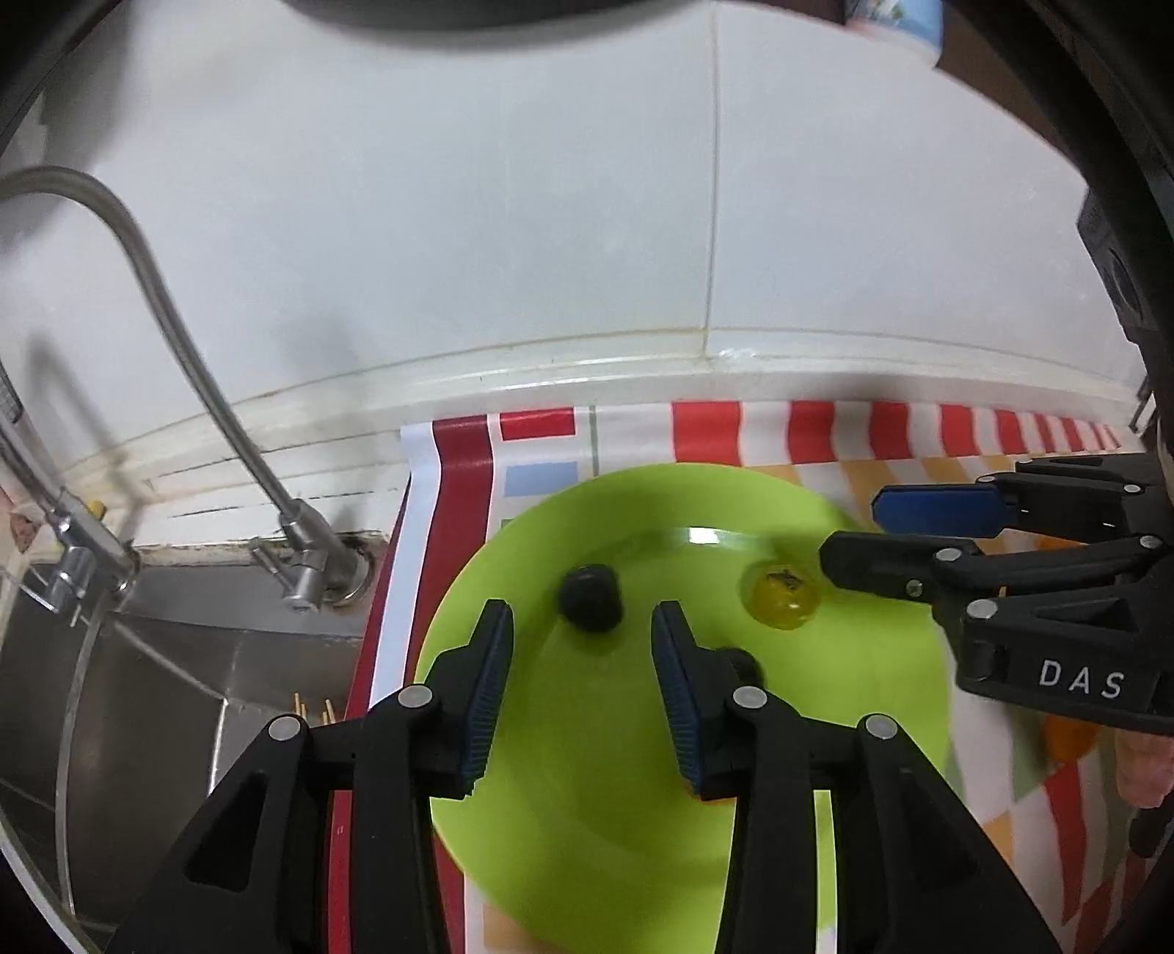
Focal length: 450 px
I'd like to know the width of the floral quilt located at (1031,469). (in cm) not visible
Point to a tomato, then give the depth in cm. (780,604), 16.0 cm
Do you see a lime green plate anywhere? (Y/N) Y
Give a pixel on a dark round fruit, and its distance along the optical axis in cm. (589,599), 17.3 cm
